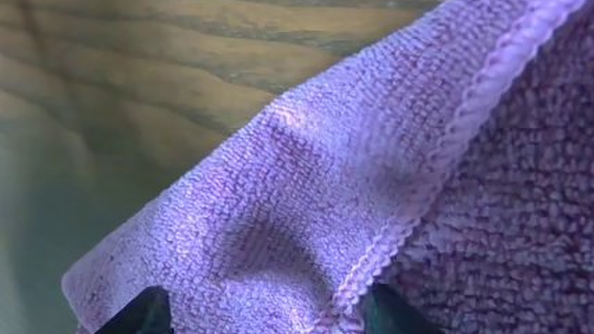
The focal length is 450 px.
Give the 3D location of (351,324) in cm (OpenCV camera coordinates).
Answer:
(1.2, 3.6, 10.4)

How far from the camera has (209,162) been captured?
0.128 m

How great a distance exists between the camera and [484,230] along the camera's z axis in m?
0.091

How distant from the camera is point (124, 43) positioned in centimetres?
14.9

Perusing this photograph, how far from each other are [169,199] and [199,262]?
2.2cm

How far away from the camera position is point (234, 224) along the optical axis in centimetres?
12.1

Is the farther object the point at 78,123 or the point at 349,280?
the point at 78,123

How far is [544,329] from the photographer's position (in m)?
0.087

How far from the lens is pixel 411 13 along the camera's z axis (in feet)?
0.325

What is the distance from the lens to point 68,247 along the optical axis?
17.1 centimetres

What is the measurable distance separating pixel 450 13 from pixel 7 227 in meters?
0.203

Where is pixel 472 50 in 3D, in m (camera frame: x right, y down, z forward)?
(0.034, -0.023, 0.089)

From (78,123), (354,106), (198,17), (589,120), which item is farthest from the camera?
(78,123)

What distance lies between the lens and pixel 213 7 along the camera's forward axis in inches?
5.04

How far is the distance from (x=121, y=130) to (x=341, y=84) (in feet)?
0.280

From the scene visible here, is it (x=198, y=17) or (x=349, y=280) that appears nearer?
(x=349, y=280)

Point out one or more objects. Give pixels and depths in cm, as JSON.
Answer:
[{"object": "purple cloth", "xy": [406, 184], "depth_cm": 9.7}]

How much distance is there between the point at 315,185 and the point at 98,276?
0.292 feet
